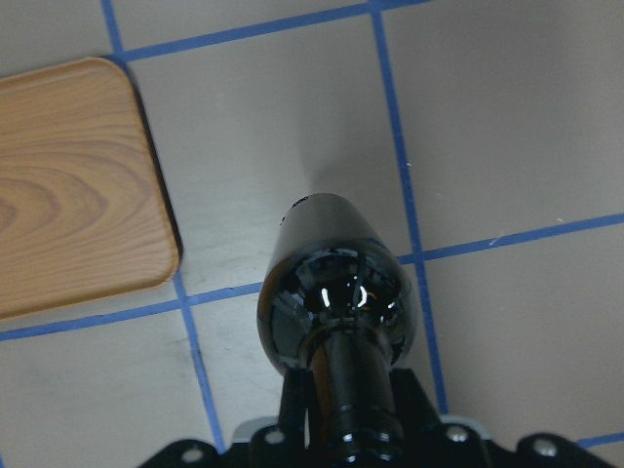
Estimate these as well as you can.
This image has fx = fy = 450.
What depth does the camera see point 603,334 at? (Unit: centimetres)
46.8 centimetres
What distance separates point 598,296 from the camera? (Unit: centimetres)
46.2 centimetres
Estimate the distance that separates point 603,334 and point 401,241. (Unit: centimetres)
23.6 centimetres
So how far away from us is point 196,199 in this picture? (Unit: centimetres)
44.3 centimetres
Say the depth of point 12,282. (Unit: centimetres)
45.1 centimetres
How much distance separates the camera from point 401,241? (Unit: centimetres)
45.1 centimetres
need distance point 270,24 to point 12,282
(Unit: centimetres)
35.9 centimetres
